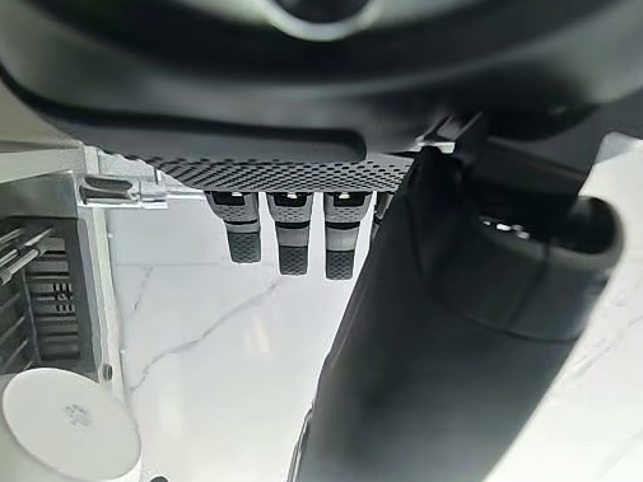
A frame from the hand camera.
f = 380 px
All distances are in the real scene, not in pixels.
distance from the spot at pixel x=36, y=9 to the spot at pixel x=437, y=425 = 8 centimetres
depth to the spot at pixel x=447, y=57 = 5 centimetres
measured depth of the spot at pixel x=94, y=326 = 50 centimetres
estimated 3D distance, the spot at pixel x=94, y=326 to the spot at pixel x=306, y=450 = 51 centimetres
